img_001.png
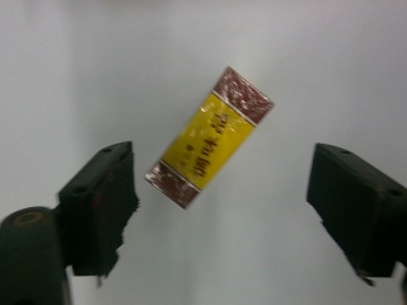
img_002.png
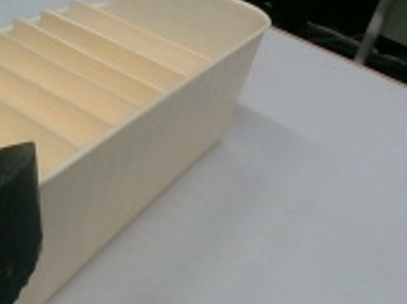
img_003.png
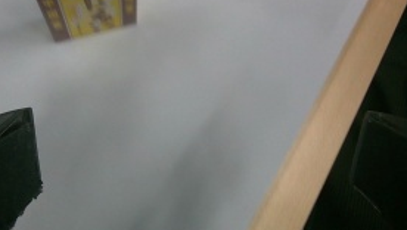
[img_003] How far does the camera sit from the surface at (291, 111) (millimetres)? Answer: 228 mm.
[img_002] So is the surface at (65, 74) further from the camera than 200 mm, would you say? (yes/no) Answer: Yes.
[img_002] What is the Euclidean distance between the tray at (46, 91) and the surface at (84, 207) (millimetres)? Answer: 95 mm.
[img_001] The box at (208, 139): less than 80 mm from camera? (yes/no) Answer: No.
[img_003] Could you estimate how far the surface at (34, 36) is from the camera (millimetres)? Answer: 210 mm.
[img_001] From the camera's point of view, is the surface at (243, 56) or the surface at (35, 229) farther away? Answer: The surface at (243, 56).
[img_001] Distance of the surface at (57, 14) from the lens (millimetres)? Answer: 231 mm.
